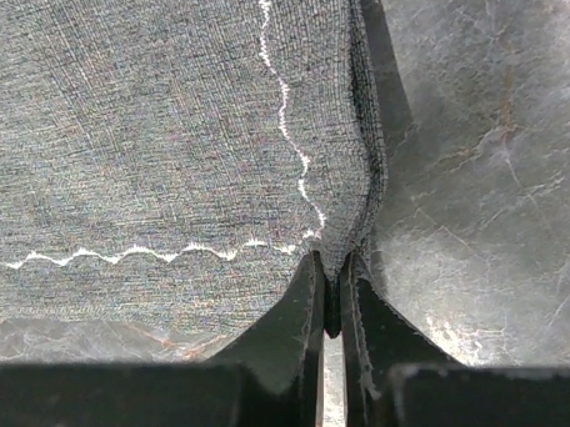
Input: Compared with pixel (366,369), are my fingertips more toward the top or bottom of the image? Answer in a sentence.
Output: The fingertips are closer to the top edge than pixel (366,369).
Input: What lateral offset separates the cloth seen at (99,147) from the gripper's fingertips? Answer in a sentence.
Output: The left/right displacement of the cloth relative to the tool tip is 7.1 centimeters to the left.
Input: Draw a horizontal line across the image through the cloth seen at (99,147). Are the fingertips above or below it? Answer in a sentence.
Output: The fingertips appear below the cloth seen at (99,147) in the image.
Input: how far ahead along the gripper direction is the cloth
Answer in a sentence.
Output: In the pointing direction, the distance still to close between the jaws and the cloth is 3.5 centimeters.
